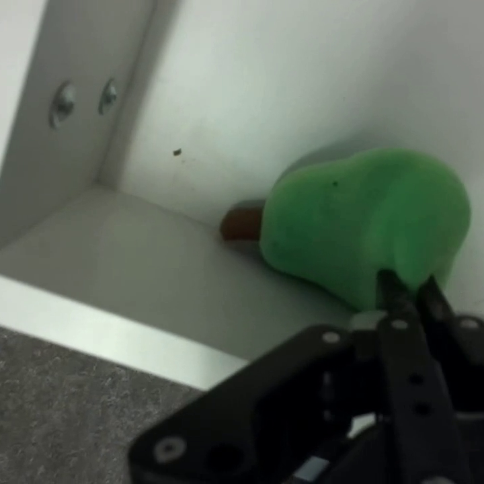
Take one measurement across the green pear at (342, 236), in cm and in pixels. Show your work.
Actual size ~ 7.9 cm
Edges: (263, 257), (470, 204)
Apparent size = sqrt((470 - 263)**2 + (257 - 204)**2) = 214 px
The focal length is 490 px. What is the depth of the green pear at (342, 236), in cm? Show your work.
Depth = focal length * actual size / apparent size = 490 * 7.9 / 214 = 18.1 cm
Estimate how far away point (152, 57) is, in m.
0.192
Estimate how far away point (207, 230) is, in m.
0.207
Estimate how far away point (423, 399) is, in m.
0.092
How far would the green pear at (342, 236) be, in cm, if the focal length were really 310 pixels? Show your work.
Depth = focal length * actual size / apparent size = 310 * 7.9 / 214 = 11.4 cm
